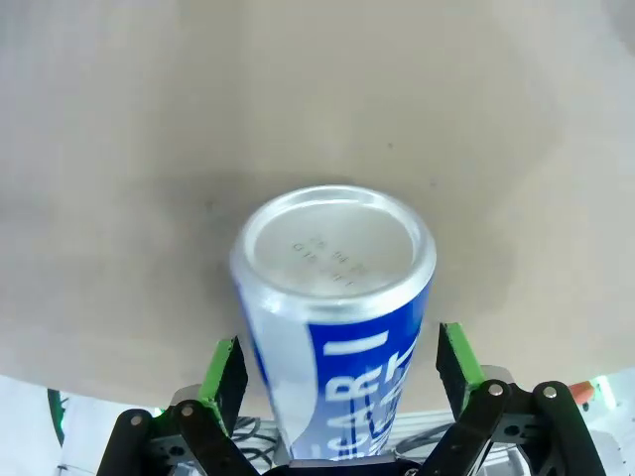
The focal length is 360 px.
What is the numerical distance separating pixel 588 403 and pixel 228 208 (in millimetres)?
666

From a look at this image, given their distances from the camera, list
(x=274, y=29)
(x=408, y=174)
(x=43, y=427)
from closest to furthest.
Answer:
(x=274, y=29)
(x=408, y=174)
(x=43, y=427)

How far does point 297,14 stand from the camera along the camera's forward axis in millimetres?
79

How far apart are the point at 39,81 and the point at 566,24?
166 mm

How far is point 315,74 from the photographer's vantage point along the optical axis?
89mm

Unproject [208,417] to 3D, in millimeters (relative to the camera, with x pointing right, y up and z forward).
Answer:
(-31, -49, 90)

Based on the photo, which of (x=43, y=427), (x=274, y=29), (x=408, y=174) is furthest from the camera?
(x=43, y=427)

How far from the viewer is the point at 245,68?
8.7 centimetres

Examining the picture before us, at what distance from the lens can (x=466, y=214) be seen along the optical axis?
11.8 centimetres

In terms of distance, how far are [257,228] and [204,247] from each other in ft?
0.12

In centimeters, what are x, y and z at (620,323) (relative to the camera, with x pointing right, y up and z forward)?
(20.1, -5.3, 17.4)

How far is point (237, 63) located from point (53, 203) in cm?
8.6

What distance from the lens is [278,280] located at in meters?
0.08

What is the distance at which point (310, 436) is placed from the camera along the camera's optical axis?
0.388 ft

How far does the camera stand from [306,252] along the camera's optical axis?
8.9 centimetres

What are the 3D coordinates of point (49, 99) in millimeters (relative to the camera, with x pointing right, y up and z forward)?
(-86, 46, 84)

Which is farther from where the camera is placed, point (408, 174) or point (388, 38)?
point (408, 174)

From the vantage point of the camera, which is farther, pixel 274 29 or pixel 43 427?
pixel 43 427

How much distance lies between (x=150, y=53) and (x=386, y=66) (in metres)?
0.07

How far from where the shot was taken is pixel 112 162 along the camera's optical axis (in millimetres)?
100

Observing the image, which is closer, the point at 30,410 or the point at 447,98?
the point at 447,98

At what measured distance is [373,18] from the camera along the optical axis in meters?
0.08

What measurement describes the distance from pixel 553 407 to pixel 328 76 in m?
0.11
